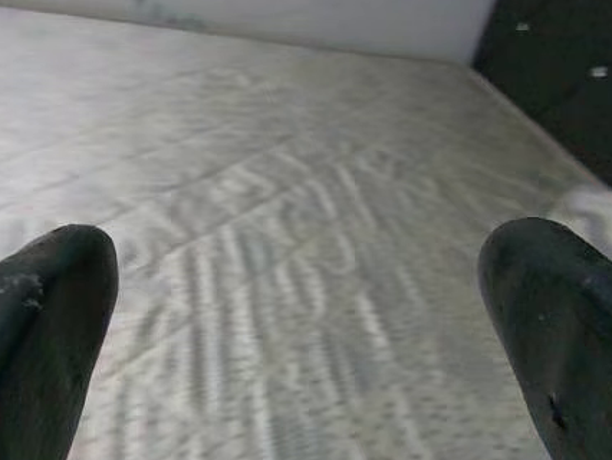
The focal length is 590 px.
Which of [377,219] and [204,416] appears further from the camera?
[377,219]

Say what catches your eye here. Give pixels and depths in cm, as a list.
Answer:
- bed (277, 206): 81.9 cm

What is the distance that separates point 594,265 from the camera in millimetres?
79

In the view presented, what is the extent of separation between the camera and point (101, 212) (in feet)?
2.364

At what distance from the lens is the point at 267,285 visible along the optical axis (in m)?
0.682

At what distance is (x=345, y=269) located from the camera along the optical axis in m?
0.740

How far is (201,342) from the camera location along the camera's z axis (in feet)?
1.931

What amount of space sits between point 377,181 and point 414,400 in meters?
0.423

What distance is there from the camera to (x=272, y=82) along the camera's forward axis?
1.163 meters

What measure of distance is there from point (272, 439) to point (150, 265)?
25.3 cm

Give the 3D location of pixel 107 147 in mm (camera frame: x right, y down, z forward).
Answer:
(-293, -121, 840)

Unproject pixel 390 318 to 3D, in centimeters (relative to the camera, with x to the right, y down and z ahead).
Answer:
(9.6, 10.2, 68.6)

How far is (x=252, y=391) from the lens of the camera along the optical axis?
555 millimetres

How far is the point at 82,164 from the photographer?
79.2 cm

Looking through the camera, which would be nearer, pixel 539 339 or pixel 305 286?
pixel 539 339

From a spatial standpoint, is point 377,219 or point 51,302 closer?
point 51,302

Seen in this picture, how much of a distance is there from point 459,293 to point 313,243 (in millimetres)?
194

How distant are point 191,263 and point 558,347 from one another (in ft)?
2.049
